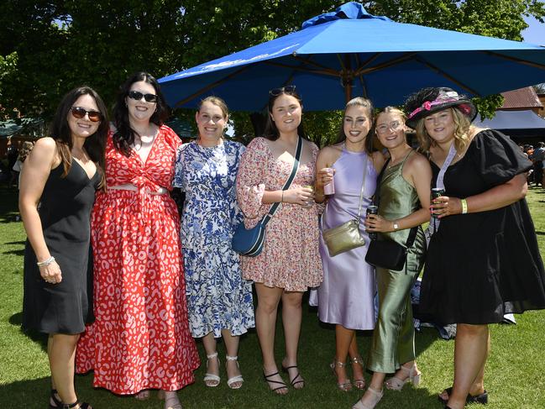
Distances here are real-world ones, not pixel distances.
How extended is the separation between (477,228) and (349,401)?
164 cm

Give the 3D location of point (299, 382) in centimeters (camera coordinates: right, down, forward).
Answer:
(22, 145, 385)

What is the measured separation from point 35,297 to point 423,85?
16.3ft

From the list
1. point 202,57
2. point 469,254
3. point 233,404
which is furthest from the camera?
point 202,57

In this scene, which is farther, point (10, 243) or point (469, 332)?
point (10, 243)

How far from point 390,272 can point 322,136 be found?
69.5 feet

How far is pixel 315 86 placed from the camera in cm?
637

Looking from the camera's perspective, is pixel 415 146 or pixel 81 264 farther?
pixel 415 146

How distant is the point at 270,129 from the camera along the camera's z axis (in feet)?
12.2

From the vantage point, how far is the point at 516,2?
17.9m

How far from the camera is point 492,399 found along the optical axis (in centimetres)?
357

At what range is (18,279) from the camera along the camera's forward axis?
7449 mm

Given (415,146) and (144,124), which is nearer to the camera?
(144,124)

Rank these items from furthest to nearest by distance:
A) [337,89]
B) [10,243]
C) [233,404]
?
[10,243], [337,89], [233,404]

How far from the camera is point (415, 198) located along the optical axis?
3.36m

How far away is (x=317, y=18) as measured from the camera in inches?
175

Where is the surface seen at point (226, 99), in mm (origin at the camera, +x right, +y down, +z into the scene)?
(-572, -1300, 5836)

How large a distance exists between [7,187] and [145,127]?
25759 mm

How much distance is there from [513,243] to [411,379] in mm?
1496

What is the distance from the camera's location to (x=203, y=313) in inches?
147

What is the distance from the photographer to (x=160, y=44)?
15812 millimetres

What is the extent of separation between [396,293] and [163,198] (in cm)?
184

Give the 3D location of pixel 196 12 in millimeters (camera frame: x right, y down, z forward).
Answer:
(-2092, -5323, 13047)
